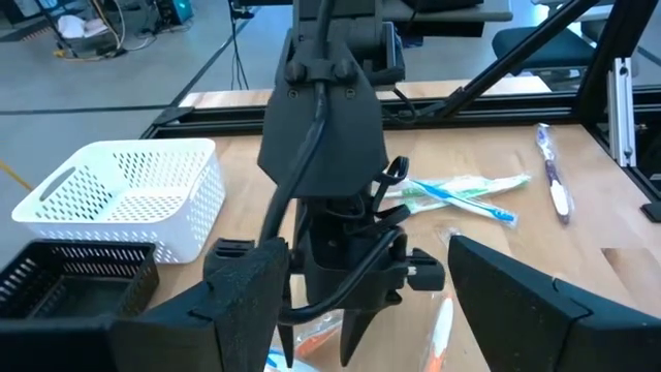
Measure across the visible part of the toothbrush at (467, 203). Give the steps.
True size: about 12.2 cm
Endpoints: (418, 186), (515, 220)
Size in pixels = sqrt((515 - 418)^2 + (220 - 186)^2) = 103 px
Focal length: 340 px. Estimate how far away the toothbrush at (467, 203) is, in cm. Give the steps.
Depth = focal length * true size / size in pixels = 340 * 12.2 / 103 = 40.3 cm
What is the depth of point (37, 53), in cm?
389.6
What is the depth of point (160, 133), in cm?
60.1
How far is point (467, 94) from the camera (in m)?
0.518
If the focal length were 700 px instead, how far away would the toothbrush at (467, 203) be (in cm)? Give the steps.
Depth = focal length * true size / size in pixels = 700 * 12.2 / 103 = 82.9 cm
